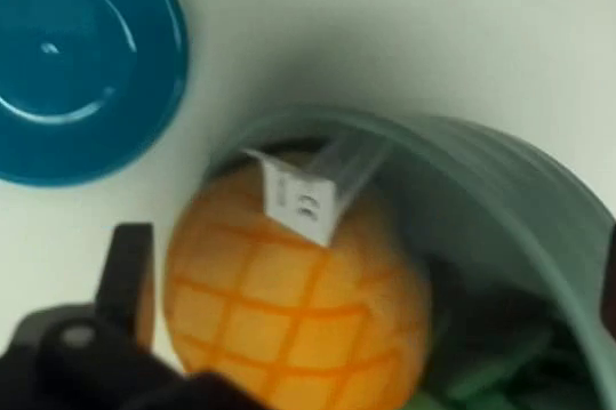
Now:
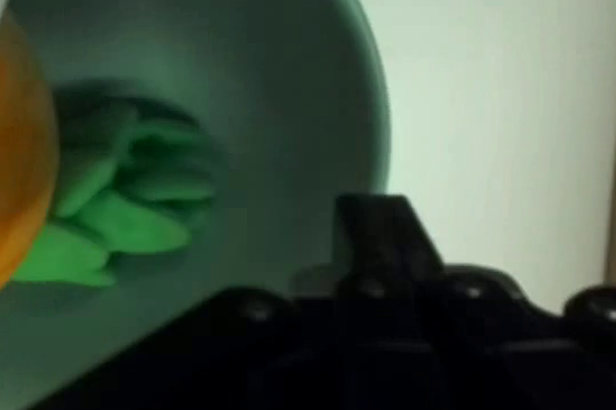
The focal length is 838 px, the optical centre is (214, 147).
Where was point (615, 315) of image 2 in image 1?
on the gripper
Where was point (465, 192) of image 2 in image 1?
out of view
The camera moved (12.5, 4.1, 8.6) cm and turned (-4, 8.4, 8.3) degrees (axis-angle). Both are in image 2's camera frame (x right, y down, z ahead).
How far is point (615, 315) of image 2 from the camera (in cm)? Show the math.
In image 1: it moves with the camera, so can't triangulate
Depth by eye ≈ 11.7 cm
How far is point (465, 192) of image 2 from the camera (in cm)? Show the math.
In image 1: out of view, so can't triangulate
Depth by eye ≈ 32.9 cm
